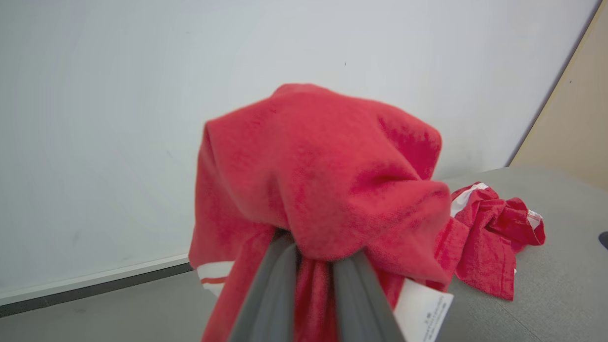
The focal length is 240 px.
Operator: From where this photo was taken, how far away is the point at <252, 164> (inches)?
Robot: Approximately 3.4 inches
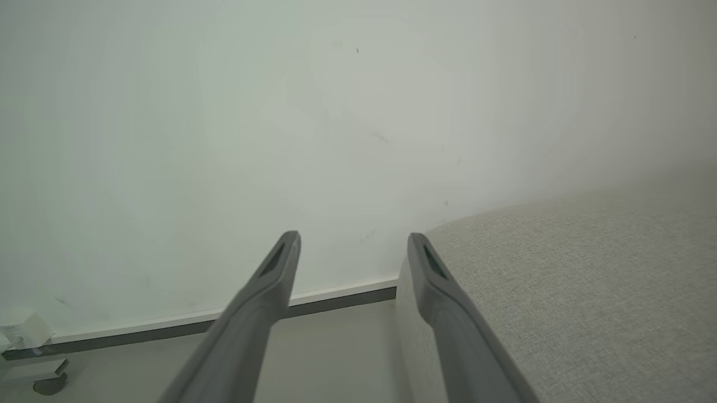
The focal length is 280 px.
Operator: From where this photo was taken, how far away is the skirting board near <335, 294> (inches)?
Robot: Approximately 28.0 inches
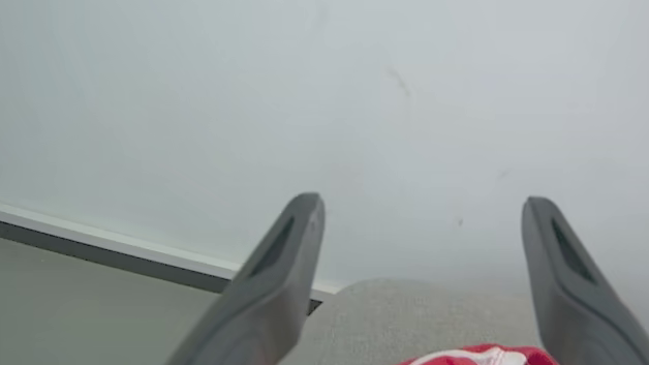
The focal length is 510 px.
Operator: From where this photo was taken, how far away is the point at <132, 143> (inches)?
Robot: Approximately 28.9 inches
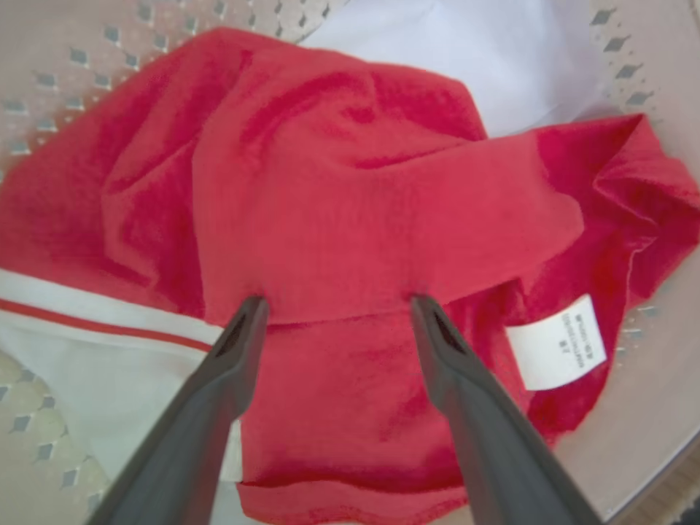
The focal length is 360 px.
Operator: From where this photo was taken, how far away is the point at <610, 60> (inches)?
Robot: Approximately 6.0 inches
